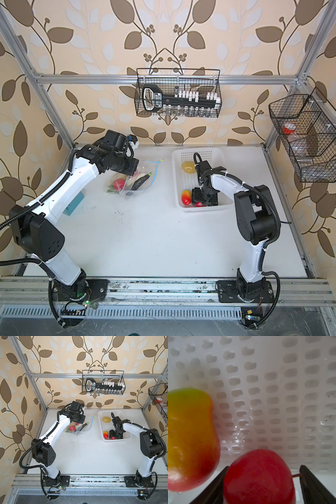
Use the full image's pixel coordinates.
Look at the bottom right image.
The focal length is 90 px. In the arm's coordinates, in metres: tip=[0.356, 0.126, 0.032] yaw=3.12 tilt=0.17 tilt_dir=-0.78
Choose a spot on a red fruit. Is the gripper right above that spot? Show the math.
Red fruit: pixel (258, 478)
Going straight down, the gripper lands at: (266, 458)
Offset right in the image ≈ 0.000 m
Offset up in the image ≈ 0.022 m (as if seen from straight overhead; perspective puts the point's pixel below the landing spot)
Image right, in the arm's axes = (cos(yaw), sin(yaw)) = (cos(3.12), sin(3.12)) = (-1.000, 0.022)
Image up, in the arm's axes = (-sin(yaw), cos(yaw)) = (-0.022, -1.000)
Move = offset right × image right + offset up × image up = 0.000 × (-1.000, 0.022) + 0.022 × (-0.022, -1.000) = (0.000, -0.022) m
Target = tip + move = (0.356, 0.126) + (0.000, -0.022) = (0.356, 0.104) m
Distance to move = √(0.000² + (-0.022)²) = 0.022 m
Lined up (within 0.02 m)? 0.022 ≥ 0.02, so no
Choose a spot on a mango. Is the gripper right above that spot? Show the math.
Mango: pixel (177, 439)
Going straight down, the gripper lands at: (266, 458)
Offset right in the image ≈ -0.054 m
Offset up in the image ≈ 0.047 m
Image right, in the arm's axes = (cos(yaw), sin(yaw)) = (cos(3.12), sin(3.12)) = (-1.000, 0.022)
Image up, in the arm's axes = (-sin(yaw), cos(yaw)) = (-0.022, -1.000)
Move = offset right × image right + offset up × image up = -0.054 × (-1.000, 0.022) + 0.047 × (-0.022, -1.000) = (0.053, -0.048) m
Target = tip + move = (0.356, 0.126) + (0.053, -0.048) = (0.409, 0.078) m
Distance to move = √(0.053² + (-0.048)²) = 0.072 m
Lined up (within 0.02 m)? 0.072 ≥ 0.02, so no
